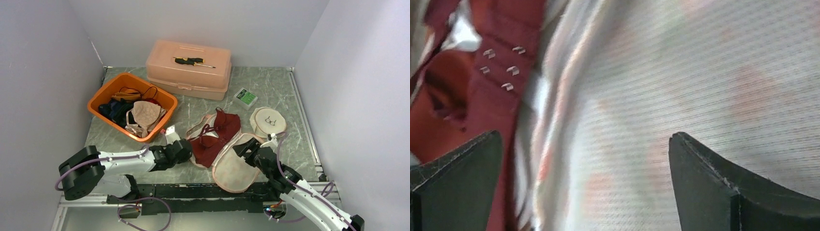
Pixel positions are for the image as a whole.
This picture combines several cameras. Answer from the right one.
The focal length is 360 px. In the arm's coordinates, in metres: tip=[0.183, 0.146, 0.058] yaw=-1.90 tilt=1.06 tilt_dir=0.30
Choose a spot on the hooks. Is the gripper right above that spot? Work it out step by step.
Hooks: at (514, 71)
Where the gripper would land: (661, 123)
Error right in the picture ~ -0.100 m
Error up in the picture ~ 0.025 m
Picture right, in the arm's axes = (cos(yaw), sin(yaw)) = (cos(-1.90), sin(-1.90)) = (-0.323, -0.946)
Picture up, in the arm's axes = (-sin(yaw), cos(yaw)) = (0.946, -0.323)
Move = error right * picture right + error up * picture up = -0.100 * (-0.323, -0.946) + 0.025 * (0.946, -0.323) = (0.056, 0.087) m
Goal = tip + move = (0.183, 0.146) + (0.056, 0.087) = (0.239, 0.233) m
Length of the move = sqrt(0.056**2 + 0.087**2) = 0.103 m
Lined up (within 0.02 m)? 0.103 >= 0.02, so no
